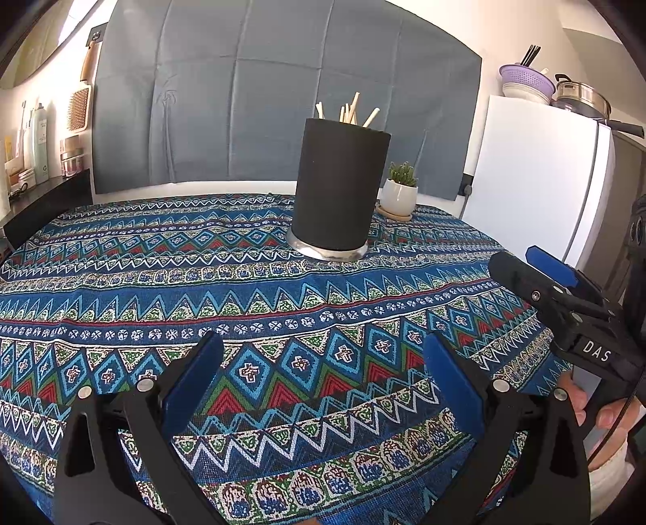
Question: I need the actual distance from the patterned blue tablecloth at [202, 291] to point [422, 270], not the on-screen one. Report lengths in mm. Leave out the unit.
Answer: 273

Question: Looking at this photo, is point [403, 124] farther from the camera than the black cylindrical utensil holder at [339, 190]?
Answer: yes

Question: How far is the small potted succulent at [400, 190] from me, looking through this camera, in mm? Leave out the unit.
Answer: 474

